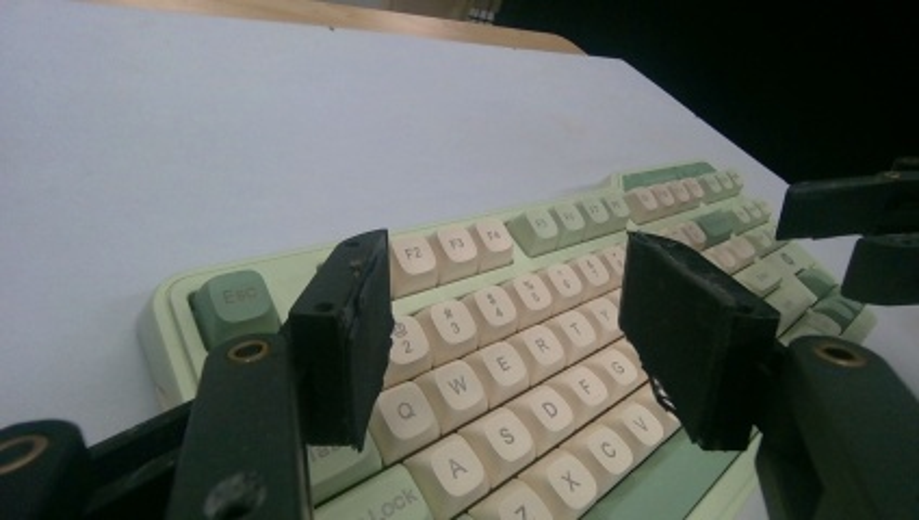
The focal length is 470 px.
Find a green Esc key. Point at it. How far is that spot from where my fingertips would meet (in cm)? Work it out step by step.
Where the fingertips would meet: at (501, 268), depth ≈ 11.2 cm
Green Esc key: at (235, 308), depth ≈ 12.1 cm
Forward = object depth - fingertip depth = 12.1 - 11.2 = 0.9 cm
Right of the fingertips ≈ -6.8 cm
Down from the fingertips ≈ 1.1 cm
Total distance = √(forward² + right² + down²) = √(0.9² + (-6.8)² + 1.1²) = 6.9 cm
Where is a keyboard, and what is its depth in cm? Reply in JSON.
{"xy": [525, 430], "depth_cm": 13.6}
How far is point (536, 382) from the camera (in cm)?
15.5
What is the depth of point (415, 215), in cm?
23.7
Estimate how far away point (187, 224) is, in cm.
18.3
